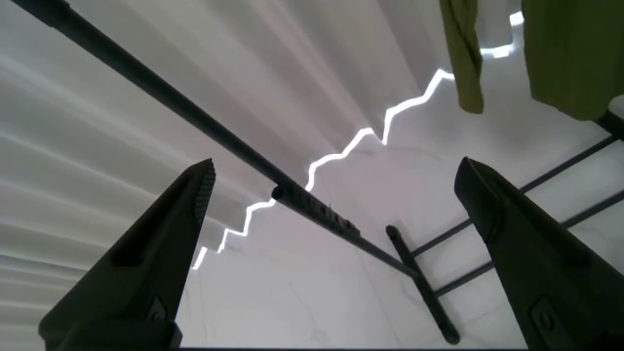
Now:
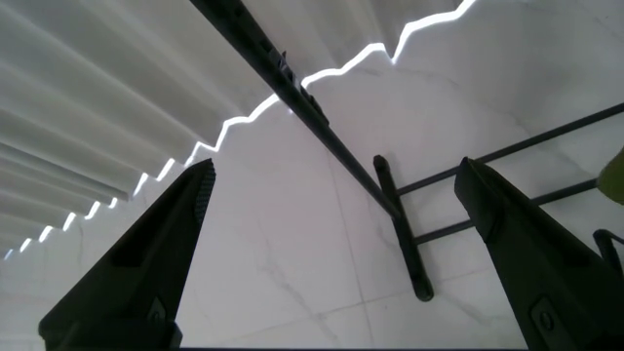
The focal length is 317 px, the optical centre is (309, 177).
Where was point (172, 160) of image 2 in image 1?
[204, 248]
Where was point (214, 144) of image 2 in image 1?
[241, 230]
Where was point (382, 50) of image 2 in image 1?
[372, 133]
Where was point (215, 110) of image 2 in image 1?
[238, 200]
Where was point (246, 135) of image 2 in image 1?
[269, 220]
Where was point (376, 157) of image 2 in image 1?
[388, 227]
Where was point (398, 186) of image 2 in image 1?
[411, 250]
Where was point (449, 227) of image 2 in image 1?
[461, 278]
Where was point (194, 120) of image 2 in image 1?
[223, 214]
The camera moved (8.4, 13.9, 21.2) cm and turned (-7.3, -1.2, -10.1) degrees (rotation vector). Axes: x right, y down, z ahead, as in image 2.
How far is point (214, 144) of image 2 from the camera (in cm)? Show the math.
Same point in image 1: (241, 230)
Lens distortion: small
Without the rotation = (241, 230) rotated by (7.3, 1.2, 10.1) degrees = (244, 177)
Disparity in y = 177 - 144 = 33 px
Pixels from centre = 177 - 177 = 0 px
Depth = (focal length * move down - pixels from centre * move ahead) / disparity = (317 * 13.9 - 0 * 21.2) / 33 = (4406.3 - 0) / 33 = 4406.3 / 33 = 133.5 cm
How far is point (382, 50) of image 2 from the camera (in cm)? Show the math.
Same point in image 1: (372, 133)
Lens distortion: small
Without the rotation = (372, 133) rotated by (7.3, 1.2, 10.1) degrees = (391, 104)
Disparity in y = 104 - 50 = 54 px
Pixels from centre = 104 - 177 = -73 px
Depth = (focal length * move down - pixels from centre * move ahead) / disparity = (317 * 13.9 - (-73) * 21.2) / 54 = (4406.3 - (-1547.6)) / 54 = 5953.9 / 54 = 110.3 cm
